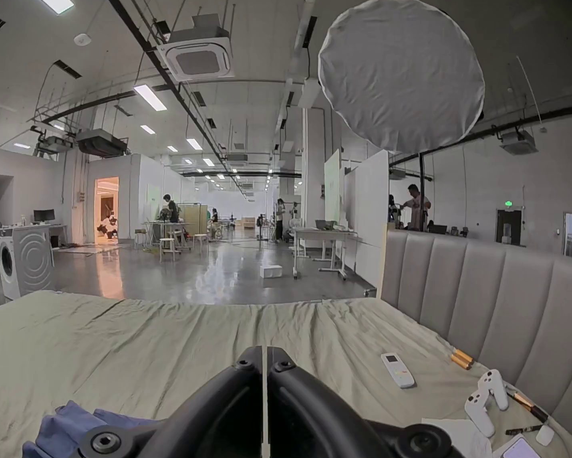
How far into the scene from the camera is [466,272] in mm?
574

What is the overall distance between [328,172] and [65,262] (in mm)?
6156

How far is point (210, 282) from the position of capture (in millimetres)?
2987

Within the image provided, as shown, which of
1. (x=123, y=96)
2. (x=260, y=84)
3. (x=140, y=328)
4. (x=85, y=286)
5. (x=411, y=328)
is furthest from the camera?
(x=260, y=84)

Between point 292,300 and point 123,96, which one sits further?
point 123,96

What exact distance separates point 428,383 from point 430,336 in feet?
0.87

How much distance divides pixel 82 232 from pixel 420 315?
8.48 m

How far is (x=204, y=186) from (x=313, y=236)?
5.16 m

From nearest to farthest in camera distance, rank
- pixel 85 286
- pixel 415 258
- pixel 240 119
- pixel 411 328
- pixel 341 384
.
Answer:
pixel 341 384, pixel 411 328, pixel 415 258, pixel 85 286, pixel 240 119

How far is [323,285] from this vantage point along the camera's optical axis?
10.077ft

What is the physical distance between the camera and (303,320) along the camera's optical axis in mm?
825

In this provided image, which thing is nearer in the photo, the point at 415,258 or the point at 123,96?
the point at 415,258

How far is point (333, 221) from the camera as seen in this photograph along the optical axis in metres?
3.92

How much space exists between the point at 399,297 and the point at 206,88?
7.36m

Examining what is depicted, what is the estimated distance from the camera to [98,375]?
342mm

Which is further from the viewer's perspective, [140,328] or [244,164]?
[244,164]

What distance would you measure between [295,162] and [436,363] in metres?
7.65

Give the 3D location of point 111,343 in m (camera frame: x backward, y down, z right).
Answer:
(-0.498, 0.342, -0.538)

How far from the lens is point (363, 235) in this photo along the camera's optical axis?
10.740ft

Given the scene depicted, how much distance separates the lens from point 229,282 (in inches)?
120.51

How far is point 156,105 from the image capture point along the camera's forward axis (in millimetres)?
4006

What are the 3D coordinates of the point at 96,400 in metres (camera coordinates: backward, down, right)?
(-0.268, 0.355, -0.398)

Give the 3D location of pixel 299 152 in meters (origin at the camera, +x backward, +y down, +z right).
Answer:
(-7.522, -2.618, 0.468)
